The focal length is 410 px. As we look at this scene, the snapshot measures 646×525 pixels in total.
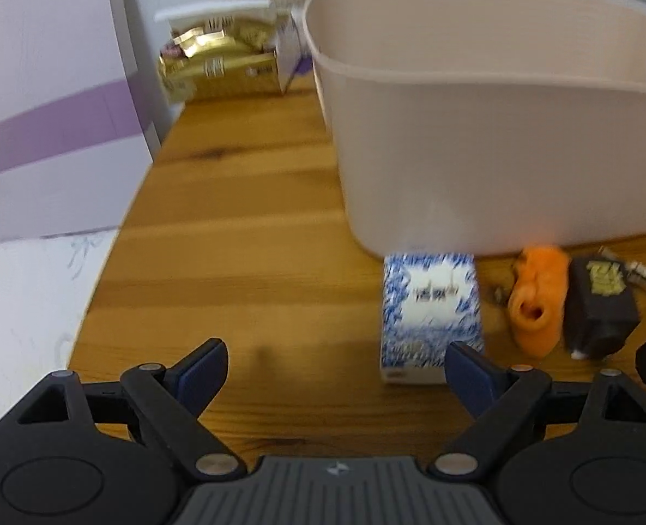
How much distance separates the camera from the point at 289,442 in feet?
0.560

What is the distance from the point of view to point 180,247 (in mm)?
260

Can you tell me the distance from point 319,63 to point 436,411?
0.157 metres

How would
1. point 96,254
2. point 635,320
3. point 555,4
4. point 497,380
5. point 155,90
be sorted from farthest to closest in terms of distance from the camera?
point 96,254 → point 155,90 → point 555,4 → point 635,320 → point 497,380

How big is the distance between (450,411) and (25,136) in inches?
28.46

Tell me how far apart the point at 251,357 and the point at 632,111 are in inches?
8.50

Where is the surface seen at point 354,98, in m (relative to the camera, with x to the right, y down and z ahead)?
(0.011, -0.062, 0.145)

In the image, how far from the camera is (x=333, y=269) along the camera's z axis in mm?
233

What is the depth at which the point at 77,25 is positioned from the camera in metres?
0.428

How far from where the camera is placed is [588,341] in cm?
16.3

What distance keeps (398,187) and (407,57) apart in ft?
0.629

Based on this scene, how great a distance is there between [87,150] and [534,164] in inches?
24.87

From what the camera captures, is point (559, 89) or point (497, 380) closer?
point (497, 380)

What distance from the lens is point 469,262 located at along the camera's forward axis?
0.647 ft

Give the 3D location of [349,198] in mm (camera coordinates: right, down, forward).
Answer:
(13, -32, 200)

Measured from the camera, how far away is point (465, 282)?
0.189 m

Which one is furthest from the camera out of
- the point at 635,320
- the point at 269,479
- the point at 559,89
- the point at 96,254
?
the point at 96,254

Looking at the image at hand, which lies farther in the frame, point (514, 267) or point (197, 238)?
point (197, 238)

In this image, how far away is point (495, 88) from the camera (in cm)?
12.7

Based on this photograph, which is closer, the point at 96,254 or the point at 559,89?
the point at 559,89

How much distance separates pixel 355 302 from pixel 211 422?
9.7cm

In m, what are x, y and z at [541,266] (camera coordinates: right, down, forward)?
(0.111, 0.003, 0.187)

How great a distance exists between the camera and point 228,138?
0.341 meters
